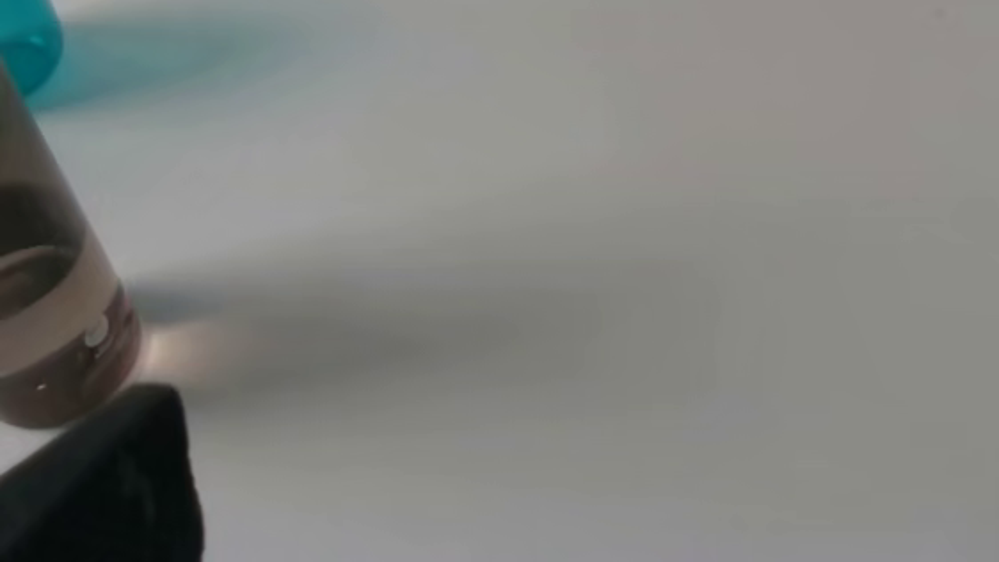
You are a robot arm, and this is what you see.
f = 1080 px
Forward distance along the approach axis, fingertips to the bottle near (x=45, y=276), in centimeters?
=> Approx. 20.2 cm
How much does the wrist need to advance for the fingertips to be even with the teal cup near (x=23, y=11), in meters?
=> Approx. 0.378 m
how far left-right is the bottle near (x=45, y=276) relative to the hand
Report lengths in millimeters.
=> Left by 160 mm
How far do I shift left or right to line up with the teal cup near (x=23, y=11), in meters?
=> Left by 0.235 m
